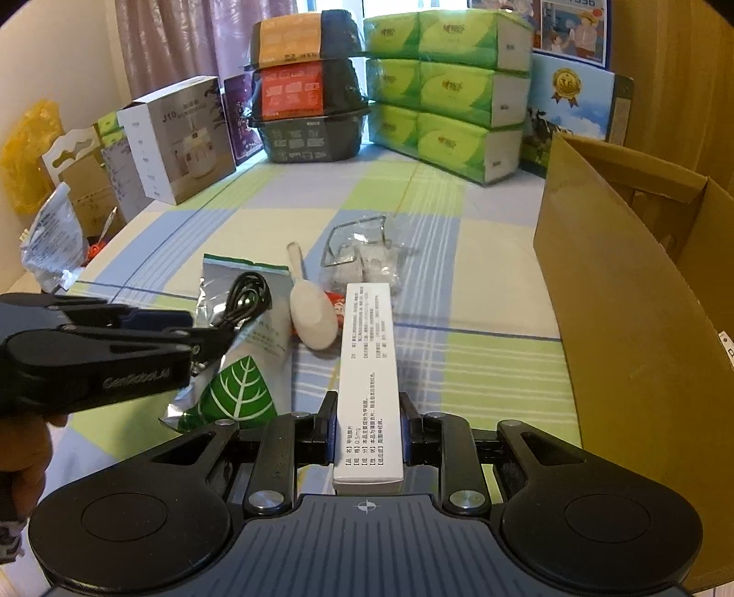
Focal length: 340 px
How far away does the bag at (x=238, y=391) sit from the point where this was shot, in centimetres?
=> Looks like 19.1 centimetres.
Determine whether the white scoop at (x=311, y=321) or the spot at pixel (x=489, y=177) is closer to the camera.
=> The white scoop at (x=311, y=321), I think.
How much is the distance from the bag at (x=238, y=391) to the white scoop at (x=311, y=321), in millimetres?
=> 78 millimetres or so.
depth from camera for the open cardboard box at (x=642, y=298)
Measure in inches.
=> About 4.9 inches from the camera.
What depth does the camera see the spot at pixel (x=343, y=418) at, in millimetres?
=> About 116 millimetres from the camera.
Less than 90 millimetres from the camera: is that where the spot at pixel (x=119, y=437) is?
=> No
